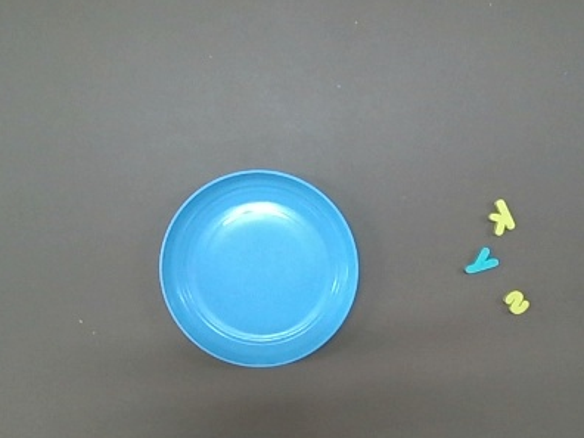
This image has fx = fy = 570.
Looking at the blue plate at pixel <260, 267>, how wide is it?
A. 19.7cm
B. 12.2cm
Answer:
A
